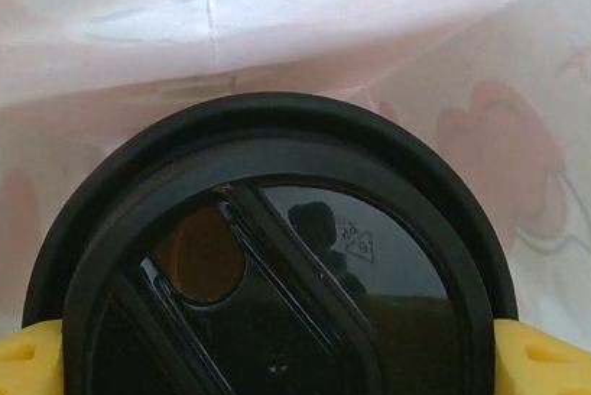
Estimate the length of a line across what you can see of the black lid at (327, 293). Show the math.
True span ≈ 8.7 cm
Endpoints: (29, 292), (513, 295)
Span in pixels = √((513 − 29)² + (295 − 292)²) = 484 px
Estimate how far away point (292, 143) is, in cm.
8.9
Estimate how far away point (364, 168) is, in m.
0.090
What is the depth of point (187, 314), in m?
0.089
